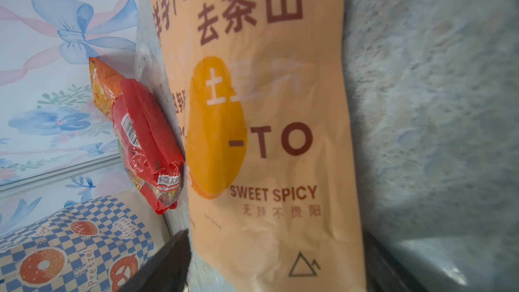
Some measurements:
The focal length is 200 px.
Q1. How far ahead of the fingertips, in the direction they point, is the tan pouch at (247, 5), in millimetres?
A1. 24 mm from the fingertips.

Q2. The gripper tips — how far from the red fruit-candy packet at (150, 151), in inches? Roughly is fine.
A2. Looks like 9 in.

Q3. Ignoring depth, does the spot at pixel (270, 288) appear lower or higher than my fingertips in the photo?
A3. In the photo, the spot at pixel (270, 288) appears lower than the fingertips.

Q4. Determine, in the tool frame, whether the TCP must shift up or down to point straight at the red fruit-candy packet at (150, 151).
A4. The gripper should go down.

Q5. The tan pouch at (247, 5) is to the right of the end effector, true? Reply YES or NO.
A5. NO

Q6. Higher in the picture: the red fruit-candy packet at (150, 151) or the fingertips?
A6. In the picture, the red fruit-candy packet at (150, 151) appears higher than the fingertips.

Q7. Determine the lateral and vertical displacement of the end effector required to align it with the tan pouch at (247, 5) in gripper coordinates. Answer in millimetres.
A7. It's 12 mm to the left and 91 mm up in the gripper's frame.

